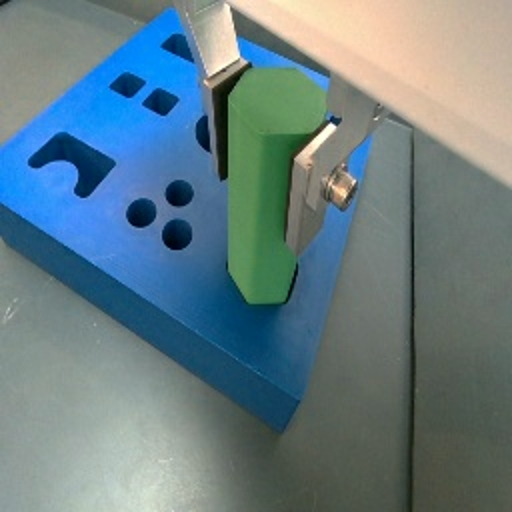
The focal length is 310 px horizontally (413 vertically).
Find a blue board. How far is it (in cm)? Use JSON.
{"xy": [113, 191], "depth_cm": 20.1}
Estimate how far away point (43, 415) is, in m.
0.183
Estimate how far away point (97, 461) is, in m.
0.176
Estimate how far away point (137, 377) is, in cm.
19.9
